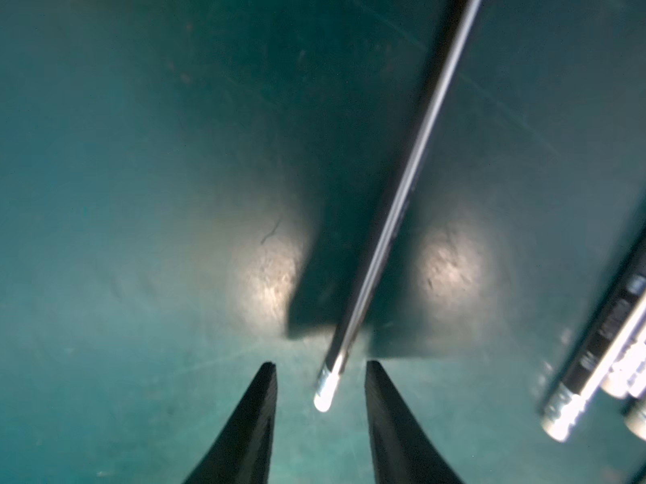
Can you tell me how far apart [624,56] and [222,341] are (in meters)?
0.146

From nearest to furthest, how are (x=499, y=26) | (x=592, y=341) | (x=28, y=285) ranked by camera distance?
(x=499, y=26)
(x=592, y=341)
(x=28, y=285)

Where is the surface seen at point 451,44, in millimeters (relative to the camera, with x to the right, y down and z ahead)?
(33, -47, 68)

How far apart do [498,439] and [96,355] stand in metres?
0.175

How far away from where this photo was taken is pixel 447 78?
0.071 m

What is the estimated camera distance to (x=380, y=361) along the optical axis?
10.6cm

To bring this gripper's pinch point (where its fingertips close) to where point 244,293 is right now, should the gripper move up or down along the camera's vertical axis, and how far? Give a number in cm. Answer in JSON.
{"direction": "up", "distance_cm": 3.0}

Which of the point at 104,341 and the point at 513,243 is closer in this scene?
the point at 513,243

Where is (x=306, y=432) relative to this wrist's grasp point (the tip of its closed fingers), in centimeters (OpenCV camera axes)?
(-1.0, 3.1, 2.7)

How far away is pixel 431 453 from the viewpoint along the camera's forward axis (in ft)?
0.215

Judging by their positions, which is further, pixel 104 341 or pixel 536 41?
pixel 104 341

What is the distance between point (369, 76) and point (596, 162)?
2.55 inches

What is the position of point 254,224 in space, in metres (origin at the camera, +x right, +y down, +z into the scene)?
(-0.023, -0.006, 0.091)

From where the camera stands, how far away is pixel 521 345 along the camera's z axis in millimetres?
96

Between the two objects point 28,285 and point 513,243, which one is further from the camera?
point 28,285

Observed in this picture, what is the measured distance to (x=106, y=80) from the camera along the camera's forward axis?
80mm

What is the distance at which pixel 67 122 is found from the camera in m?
0.086

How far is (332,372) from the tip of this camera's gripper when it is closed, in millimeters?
12

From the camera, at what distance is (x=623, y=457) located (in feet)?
0.355

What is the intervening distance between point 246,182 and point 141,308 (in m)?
0.070

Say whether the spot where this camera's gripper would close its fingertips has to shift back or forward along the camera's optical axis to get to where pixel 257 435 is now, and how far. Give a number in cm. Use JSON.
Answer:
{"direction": "back", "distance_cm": 2.3}

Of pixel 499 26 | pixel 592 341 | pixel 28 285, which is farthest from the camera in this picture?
pixel 28 285

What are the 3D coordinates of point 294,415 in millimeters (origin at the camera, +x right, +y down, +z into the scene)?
(-13, 70, 121)

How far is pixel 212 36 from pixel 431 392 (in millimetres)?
135

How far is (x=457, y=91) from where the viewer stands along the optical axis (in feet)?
0.237

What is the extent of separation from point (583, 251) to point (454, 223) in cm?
3.8

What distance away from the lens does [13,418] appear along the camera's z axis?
14.8 cm
